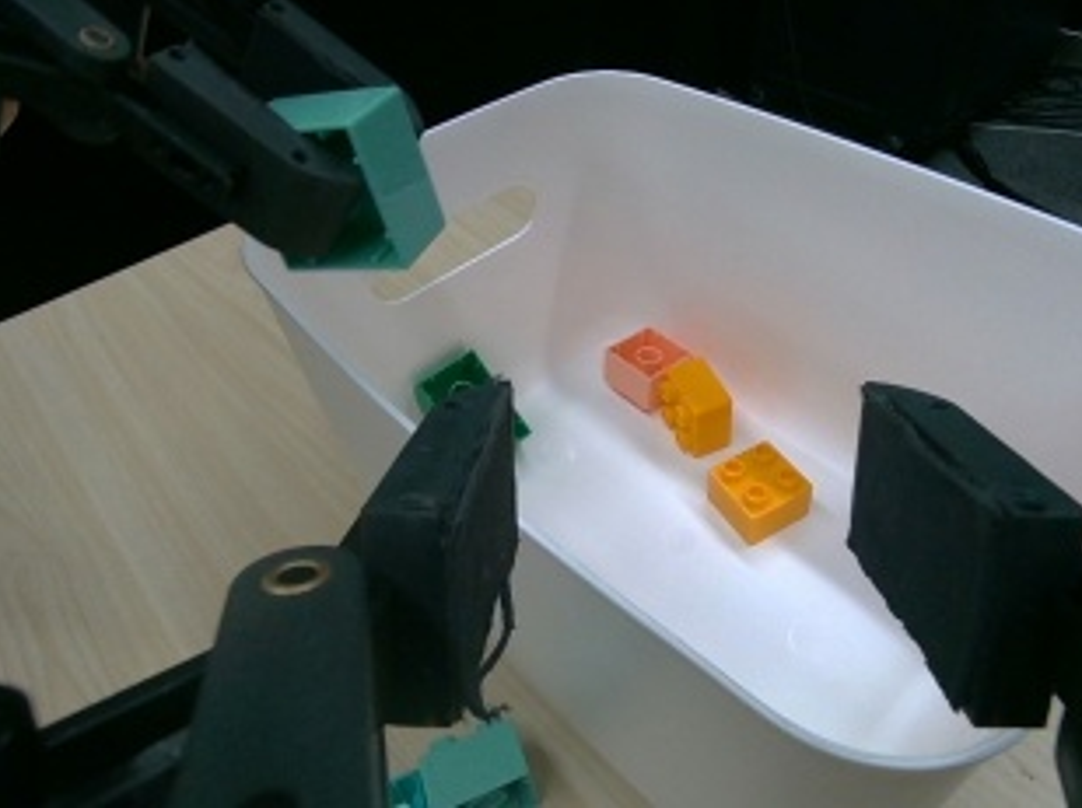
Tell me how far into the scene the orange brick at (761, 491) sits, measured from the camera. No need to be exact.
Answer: 31 centimeters
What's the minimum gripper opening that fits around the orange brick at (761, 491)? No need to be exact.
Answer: 3 centimeters
